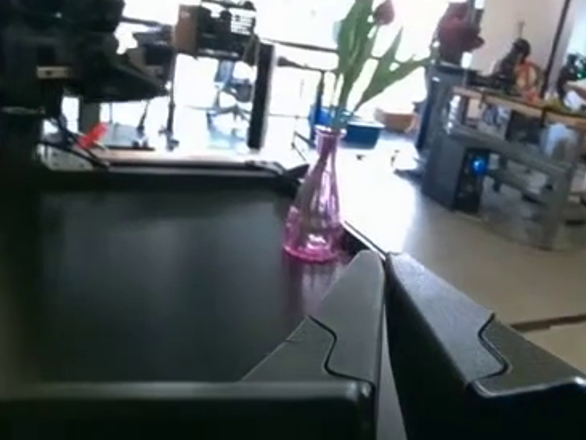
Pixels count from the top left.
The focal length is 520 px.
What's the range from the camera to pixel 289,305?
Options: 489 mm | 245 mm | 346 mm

489 mm

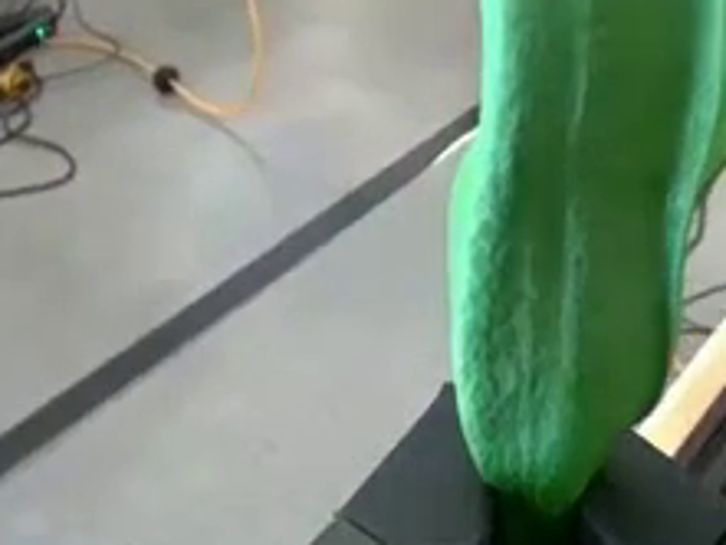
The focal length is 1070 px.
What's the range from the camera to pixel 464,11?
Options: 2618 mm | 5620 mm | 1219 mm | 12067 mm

2618 mm

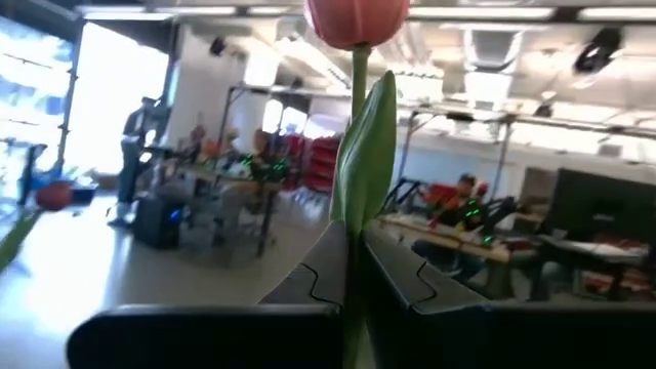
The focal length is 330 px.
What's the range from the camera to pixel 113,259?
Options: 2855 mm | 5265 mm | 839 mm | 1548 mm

2855 mm

